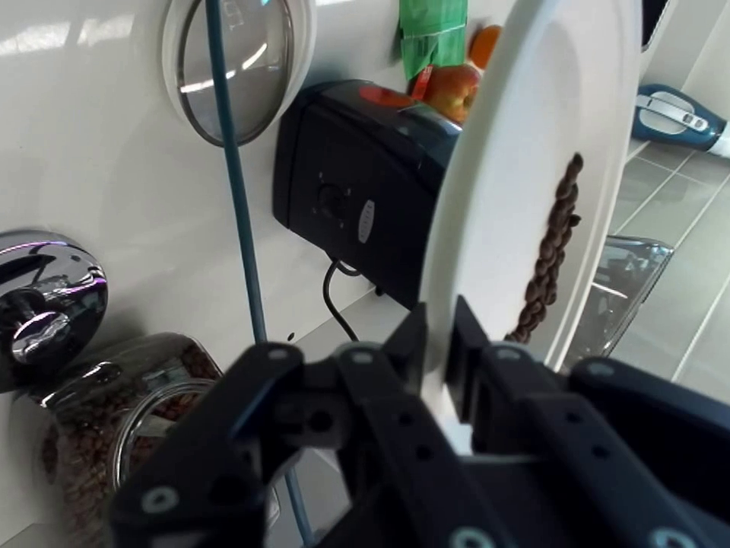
Point (172, 209) to point (626, 273), how far? I need it in centimeters. No need to be exact. Number only.

36

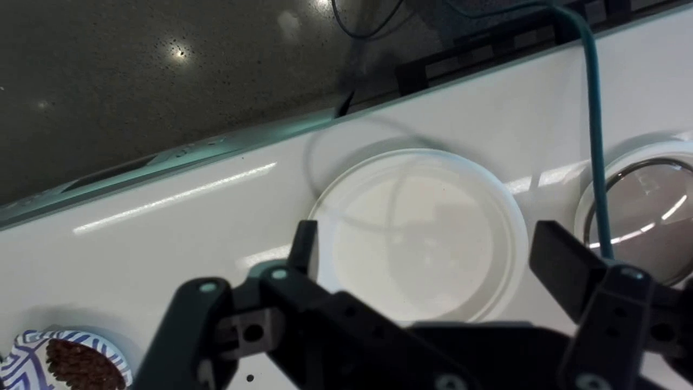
The blue-and-white patterned bowl at (27, 370) to the white worktop at (163, 260), how far? I need it in centimeters. No need to be exact. Number only.

22

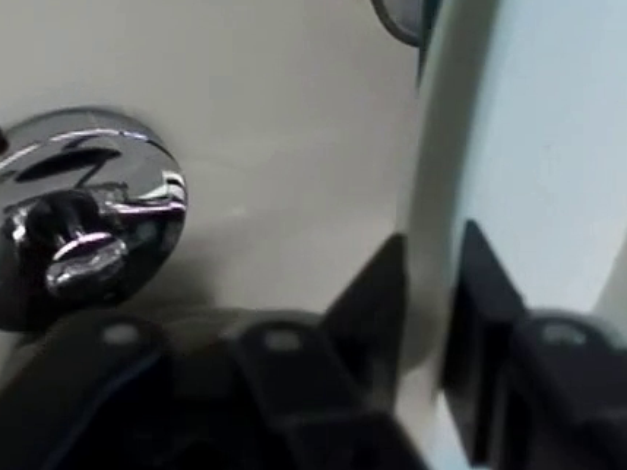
Point (269, 174) to point (162, 145), how far? I need it in centimeters. No need to be exact. Number only.

8

